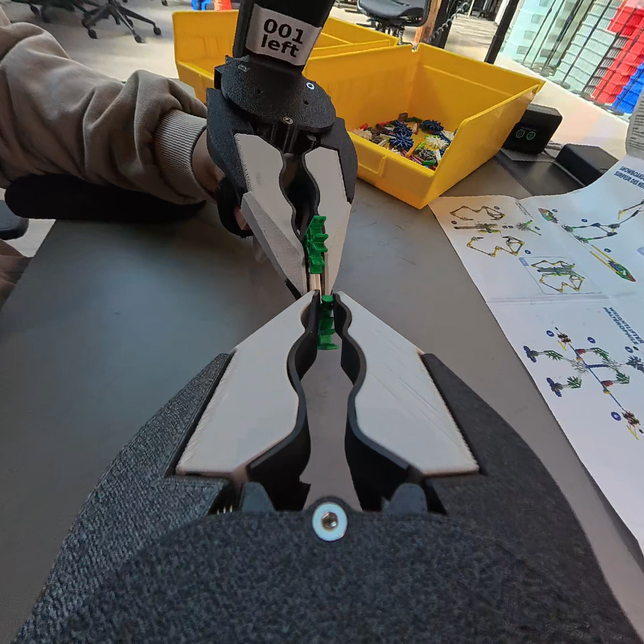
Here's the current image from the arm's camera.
Please compare the spot at (151,363) and the spot at (114,36) and say which is nearer to the camera. The spot at (151,363) is the nearer one.
Depth reading at the spot at (103,65)? Somewhere near 2564mm.
Looking at this photo, what's the depth of the spot at (74,496)? 163mm.
Can you measure the spot at (74,496) to the spot at (262,285)? roughly 184mm
200mm — is the spot at (533,327) closer than that to the camera? Nope
does the spot at (598,318) exceed 100mm in distance from the camera Yep
Report the depth value at the spot at (262,285). It's about 273mm away.
